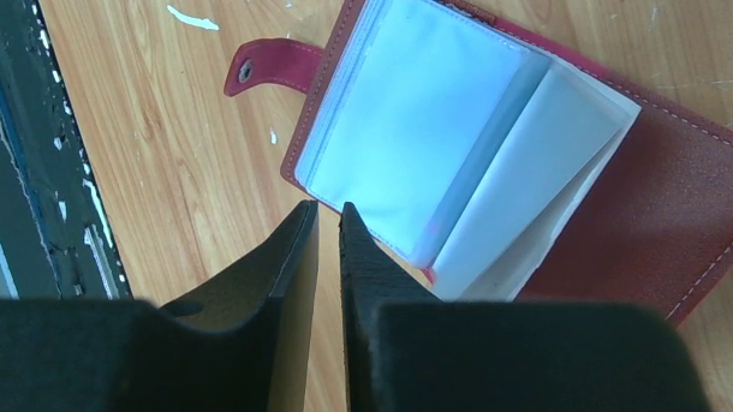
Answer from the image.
Query: How far do the fingertips need to slide left or right to match up with the card holder at pixel (692,190) (cm)? Leave out the unit. Positive means right.
Result: +12.1
Query: How far forward, along the gripper's axis, is the card holder at pixel (692,190) from the tips of the jaws (cm)? Leave out the unit.
Result: 1.8
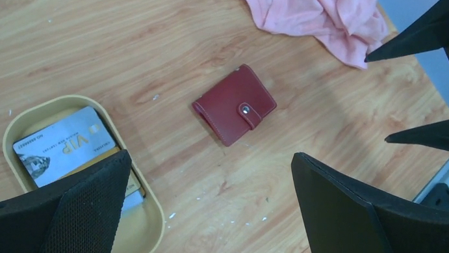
Query: How far do the fingertips need to slide left or right to match up with the oval tan tray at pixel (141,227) (cm)? Leave out the unit. Count right as positive.
Result: -8.1
Query: How far forward, along the gripper's axis, is the oval tan tray from the tips of the jaws (cm)? Leave out the unit.
Result: 3.0
